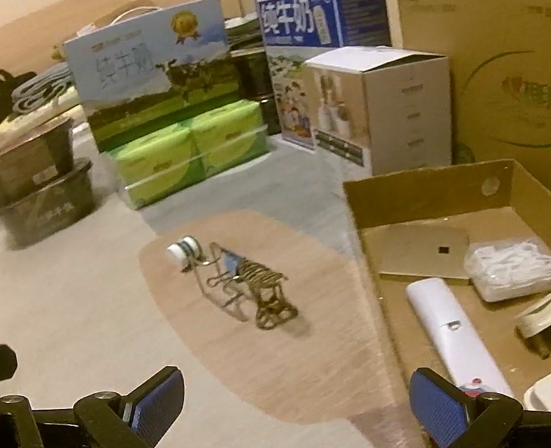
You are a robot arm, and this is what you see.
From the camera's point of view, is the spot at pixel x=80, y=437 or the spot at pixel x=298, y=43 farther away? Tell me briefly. The spot at pixel x=298, y=43, by depth.
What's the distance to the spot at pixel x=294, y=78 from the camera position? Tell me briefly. Estimated at 675 millimetres.
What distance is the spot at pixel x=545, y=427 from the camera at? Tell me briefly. It's 70 millimetres away.
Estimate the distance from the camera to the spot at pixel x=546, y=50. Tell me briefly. It's about 338 millimetres away.
